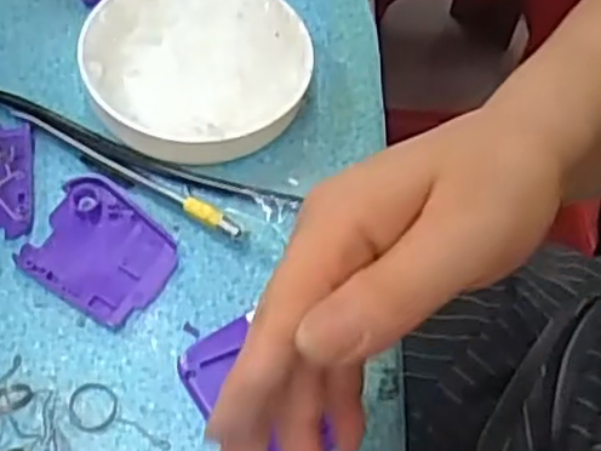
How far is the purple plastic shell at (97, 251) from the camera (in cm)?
34.9
